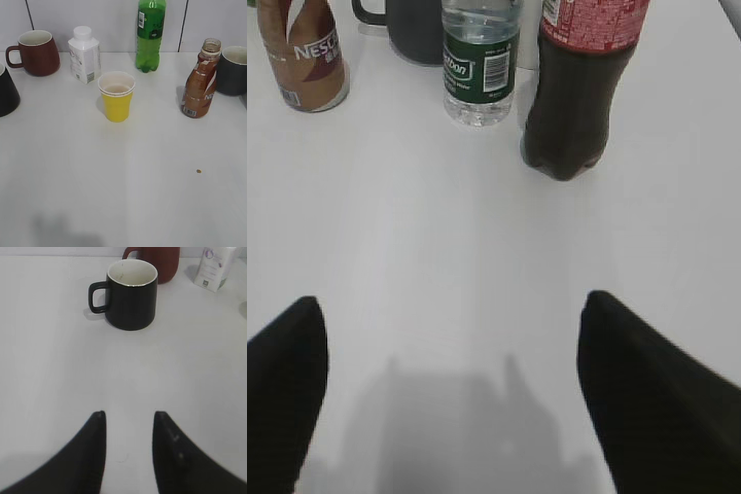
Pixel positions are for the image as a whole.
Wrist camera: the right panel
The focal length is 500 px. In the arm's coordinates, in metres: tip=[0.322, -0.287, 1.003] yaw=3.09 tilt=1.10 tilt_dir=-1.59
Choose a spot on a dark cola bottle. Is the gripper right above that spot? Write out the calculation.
Dark cola bottle: at (579, 84)
Where the gripper would land: (471, 483)
Error right in the image ≈ 0.073 m
Error up in the image ≈ 0.197 m
Image right, in the arm's axes = (cos(yaw), sin(yaw)) = (cos(3.09), sin(3.09)) = (-0.999, 0.052)
Image up, in the arm's axes = (-sin(yaw), cos(yaw)) = (-0.052, -0.999)
Move = error right · image right + error up · image up = 0.073 · (-0.999, 0.052) + 0.197 · (-0.052, -0.999) = (-0.083, -0.193) m
Goal = tip + move = (0.322, -0.287) + (-0.083, -0.193) = (0.239, -0.480) m
Distance to move = √((-0.083)² + (-0.193)²) = 0.210 m
Lined up (within 0.02 m)? 0.210 ≥ 0.02, so no
